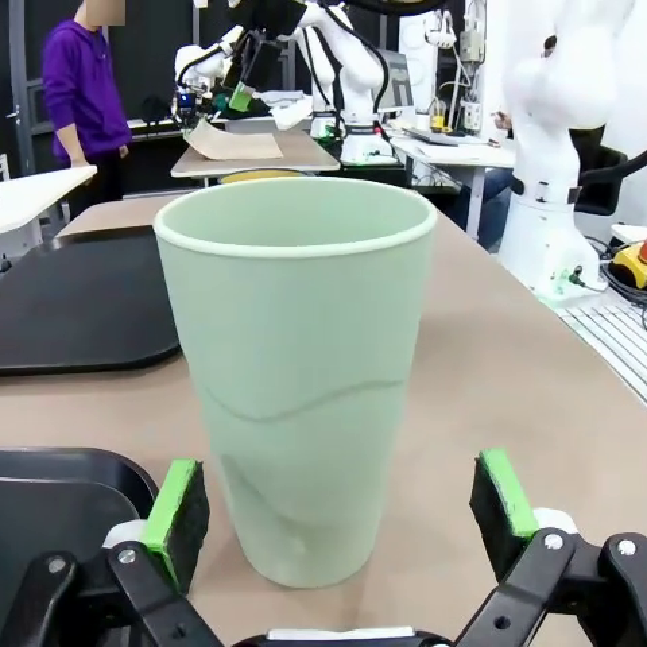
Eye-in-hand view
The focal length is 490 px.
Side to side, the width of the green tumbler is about 70 mm.
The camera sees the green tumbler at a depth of 125 mm.
